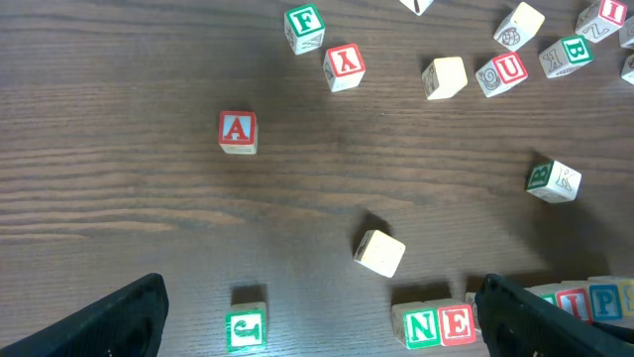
### From the wrist camera's view, which side of the pale block at <446, 80> faces toward the gripper: right or left?
Left

### Which way should the camera turn, right or left, for the cube at <518, 29> to still be visible after whatever is at the centre of the current view has left the frame?
Right

